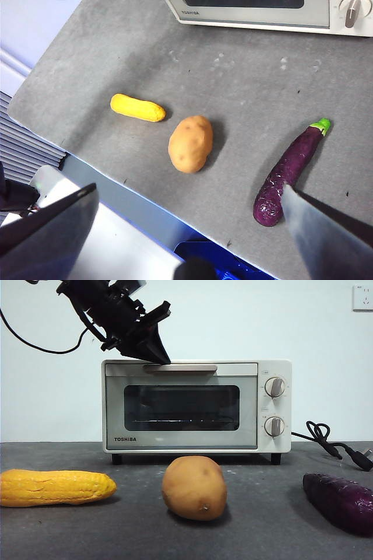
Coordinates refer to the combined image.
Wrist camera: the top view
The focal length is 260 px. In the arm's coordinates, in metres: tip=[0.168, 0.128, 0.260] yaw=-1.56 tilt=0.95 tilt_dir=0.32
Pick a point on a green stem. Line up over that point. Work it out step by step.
Green stem: at (322, 124)
Spot straight below the gripper: (264, 250)
Offset right in the picture: about 0.098 m
Offset up in the picture: about 0.148 m
Picture right, in the arm's axes = (cos(yaw), sin(yaw)) = (cos(-1.56), sin(-1.56)) = (0.011, -1.000)
Picture up, in the arm's axes = (-sin(yaw), cos(yaw)) = (1.000, 0.011)
Move = offset right * picture right + offset up * picture up = 0.098 * (0.011, -1.000) + 0.148 * (1.000, 0.011) = (0.149, -0.096) m
Target = tip + move = (0.168, 0.128) + (0.149, -0.096) = (0.317, 0.032) m
Distance to move = sqrt(0.149^2 + (-0.096)^2) = 0.177 m
Lined up already (within 0.02 m)? 0.177 >= 0.02, so no
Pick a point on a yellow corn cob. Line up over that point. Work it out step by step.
Yellow corn cob: at (138, 107)
Spot straight below the gripper: (264, 250)
Offset right in the picture: about -0.194 m
Offset up in the picture: about 0.249 m
Picture right, in the arm's axes = (cos(yaw), sin(yaw)) = (cos(-1.56), sin(-1.56)) = (0.011, -1.000)
Picture up, in the arm's axes = (-sin(yaw), cos(yaw)) = (1.000, 0.011)
Move = offset right * picture right + offset up * picture up = -0.194 * (0.011, -1.000) + 0.249 * (1.000, 0.011) = (0.247, 0.197) m
Target = tip + move = (0.168, 0.128) + (0.247, 0.197) = (0.415, 0.325) m
Distance to move = sqrt(0.247^2 + 0.197^2) = 0.316 m
Lined up already (within 0.02 m)? 0.316 >= 0.02, so no
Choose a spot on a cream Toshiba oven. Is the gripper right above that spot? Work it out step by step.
Cream Toshiba oven: at (263, 12)
Spot straight below the gripper: (264, 250)
Offset right in the picture: about 0.052 m
Offset up in the picture: about 0.337 m
Picture right, in the arm's axes = (cos(yaw), sin(yaw)) = (cos(-1.56), sin(-1.56)) = (0.011, -1.000)
Picture up, in the arm's axes = (-sin(yaw), cos(yaw)) = (1.000, 0.011)
Move = offset right * picture right + offset up * picture up = 0.052 * (0.011, -1.000) + 0.337 * (1.000, 0.011) = (0.338, -0.048) m
Target = tip + move = (0.168, 0.128) + (0.338, -0.048) = (0.506, 0.080) m
Distance to move = sqrt(0.338^2 + (-0.048)^2) = 0.341 m
Lined up (within 0.02 m)? 0.341 >= 0.02, so no
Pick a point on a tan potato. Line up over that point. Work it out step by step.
Tan potato: at (190, 144)
Spot straight below the gripper: (264, 250)
Offset right in the picture: about -0.081 m
Offset up in the picture: about 0.139 m
Picture right, in the arm's axes = (cos(yaw), sin(yaw)) = (cos(-1.56), sin(-1.56)) = (0.011, -1.000)
Picture up, in the arm's axes = (-sin(yaw), cos(yaw)) = (1.000, 0.011)
Move = offset right * picture right + offset up * picture up = -0.081 * (0.011, -1.000) + 0.139 * (1.000, 0.011) = (0.138, 0.083) m
Target = tip + move = (0.168, 0.128) + (0.138, 0.083) = (0.306, 0.211) m
Distance to move = sqrt(0.138^2 + 0.083^2) = 0.161 m
Lined up already (within 0.02 m)? 0.161 >= 0.02, so no
